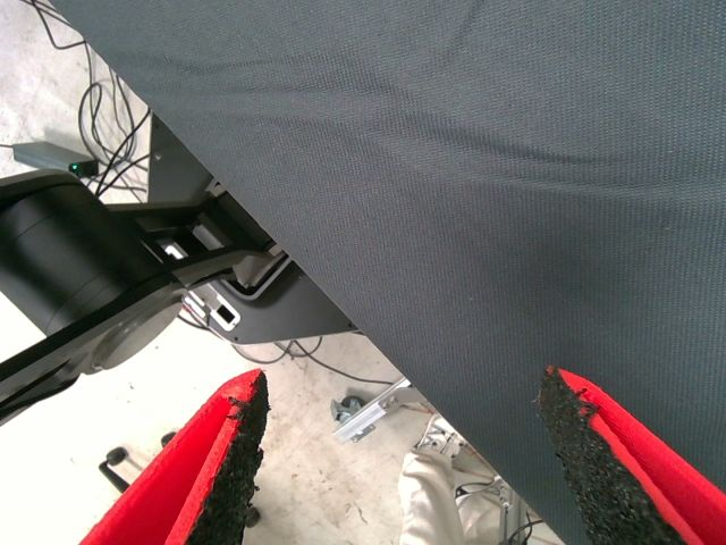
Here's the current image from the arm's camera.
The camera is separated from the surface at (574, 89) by 11.5 centimetres.
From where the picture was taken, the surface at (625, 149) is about 11.6 centimetres away.
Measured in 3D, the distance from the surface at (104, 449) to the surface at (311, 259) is 231.0 centimetres.
